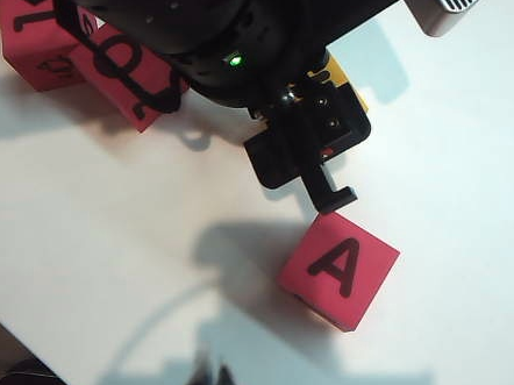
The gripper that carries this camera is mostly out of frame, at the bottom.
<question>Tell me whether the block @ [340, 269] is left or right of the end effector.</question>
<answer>right</answer>
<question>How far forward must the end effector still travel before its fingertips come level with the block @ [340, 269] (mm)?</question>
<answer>162</answer>
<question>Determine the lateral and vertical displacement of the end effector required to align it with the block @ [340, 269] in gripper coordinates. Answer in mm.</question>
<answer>48 to the right and 119 down</answer>
